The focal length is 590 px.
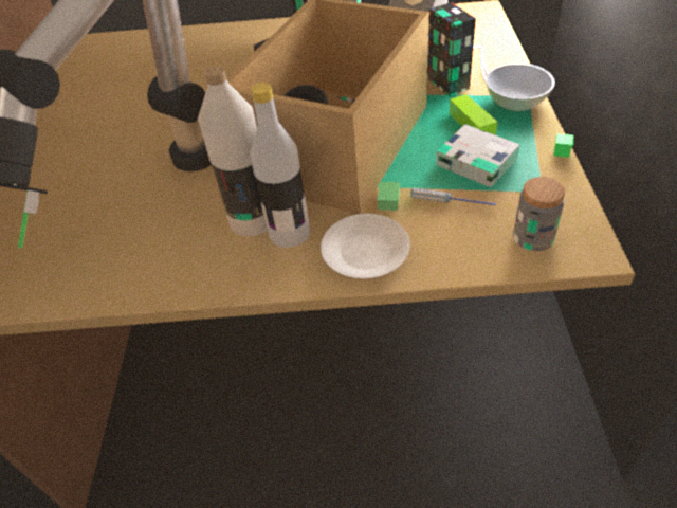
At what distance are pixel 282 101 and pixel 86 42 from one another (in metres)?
0.976

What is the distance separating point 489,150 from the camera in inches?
45.65

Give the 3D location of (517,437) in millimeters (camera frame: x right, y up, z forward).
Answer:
(505, -517, 1653)

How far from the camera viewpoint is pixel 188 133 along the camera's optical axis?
1.199m

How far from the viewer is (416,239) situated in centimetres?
106.0

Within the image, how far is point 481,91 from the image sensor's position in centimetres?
136.9

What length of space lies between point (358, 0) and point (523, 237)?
0.760m

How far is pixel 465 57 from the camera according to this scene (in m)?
1.309

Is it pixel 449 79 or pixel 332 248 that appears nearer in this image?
pixel 332 248

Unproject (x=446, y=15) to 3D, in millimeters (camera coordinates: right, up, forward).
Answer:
(234, 514, 1270)

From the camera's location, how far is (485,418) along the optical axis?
1701 millimetres

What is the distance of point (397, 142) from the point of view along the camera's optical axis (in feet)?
3.978

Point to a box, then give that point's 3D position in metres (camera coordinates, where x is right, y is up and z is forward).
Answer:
[451,48], at (0.245, 0.446, 1.278)

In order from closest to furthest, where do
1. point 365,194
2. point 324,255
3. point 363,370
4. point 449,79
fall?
point 324,255 → point 365,194 → point 449,79 → point 363,370

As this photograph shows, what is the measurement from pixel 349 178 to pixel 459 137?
28.3cm

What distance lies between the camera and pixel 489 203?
1093 millimetres

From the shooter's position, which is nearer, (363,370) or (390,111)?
(390,111)

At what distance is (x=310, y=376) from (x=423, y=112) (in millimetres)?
913

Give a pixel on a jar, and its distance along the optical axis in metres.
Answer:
[538,213], 0.949 metres

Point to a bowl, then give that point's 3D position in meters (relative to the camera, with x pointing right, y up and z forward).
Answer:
(518, 86), at (0.415, 0.385, 1.349)

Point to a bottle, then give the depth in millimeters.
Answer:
(232, 152), 963 millimeters
